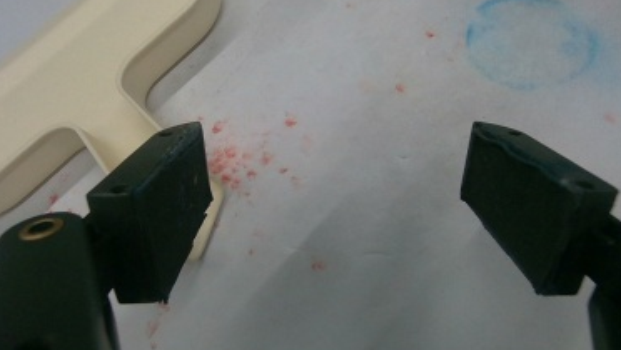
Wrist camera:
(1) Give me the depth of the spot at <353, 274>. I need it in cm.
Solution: Its depth is about 12.0cm.
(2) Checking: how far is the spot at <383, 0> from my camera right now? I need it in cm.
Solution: Roughly 16.2cm from the viewpoint.
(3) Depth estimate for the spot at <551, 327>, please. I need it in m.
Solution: The depth is 0.101m.
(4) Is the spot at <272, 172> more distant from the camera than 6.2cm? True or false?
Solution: True
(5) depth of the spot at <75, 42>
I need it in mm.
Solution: Approximately 201mm.
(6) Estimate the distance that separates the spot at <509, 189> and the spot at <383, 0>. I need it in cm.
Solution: 11.5cm or so.
